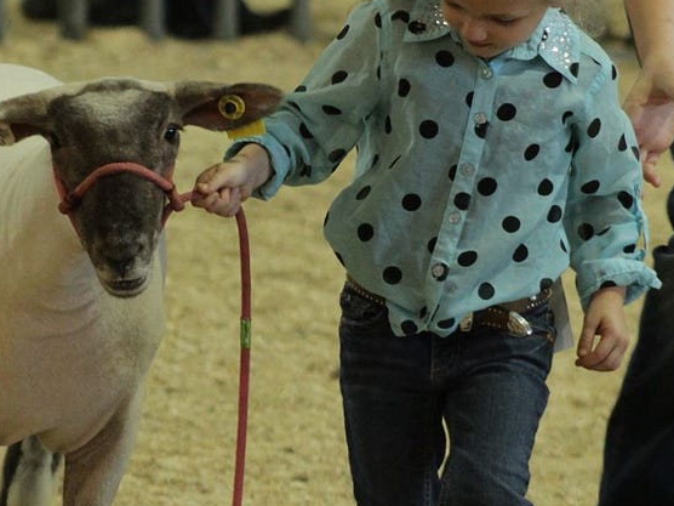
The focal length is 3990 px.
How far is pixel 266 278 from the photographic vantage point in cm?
1308

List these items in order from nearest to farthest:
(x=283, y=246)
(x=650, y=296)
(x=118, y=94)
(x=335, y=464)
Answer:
(x=118, y=94), (x=650, y=296), (x=335, y=464), (x=283, y=246)

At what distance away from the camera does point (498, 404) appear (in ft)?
20.5

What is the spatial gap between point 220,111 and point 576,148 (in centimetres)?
57

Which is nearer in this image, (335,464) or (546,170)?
(546,170)

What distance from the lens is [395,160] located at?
6.31 metres

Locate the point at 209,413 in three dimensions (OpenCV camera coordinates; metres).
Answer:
(-0.35, 0.44, 10.88)

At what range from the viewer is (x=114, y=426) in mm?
6683

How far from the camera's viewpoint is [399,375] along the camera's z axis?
6.35 meters

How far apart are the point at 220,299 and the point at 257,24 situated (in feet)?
21.4

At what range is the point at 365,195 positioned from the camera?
6.39m

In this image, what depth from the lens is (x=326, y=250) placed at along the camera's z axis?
1382cm

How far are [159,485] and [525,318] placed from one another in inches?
138

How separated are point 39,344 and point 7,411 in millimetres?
185

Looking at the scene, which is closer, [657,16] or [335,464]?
[657,16]

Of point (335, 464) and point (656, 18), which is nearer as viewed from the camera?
point (656, 18)

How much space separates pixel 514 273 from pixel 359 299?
11.9 inches

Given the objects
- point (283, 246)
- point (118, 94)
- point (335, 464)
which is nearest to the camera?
point (118, 94)

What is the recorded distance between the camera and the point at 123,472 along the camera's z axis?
22.5ft

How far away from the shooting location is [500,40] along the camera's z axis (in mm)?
6119

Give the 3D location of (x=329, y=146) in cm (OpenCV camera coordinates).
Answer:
(-1, -17, 643)

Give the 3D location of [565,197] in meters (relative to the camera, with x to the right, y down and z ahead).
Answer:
(0.36, -0.09, 6.38)

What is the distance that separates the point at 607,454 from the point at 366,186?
1342 mm
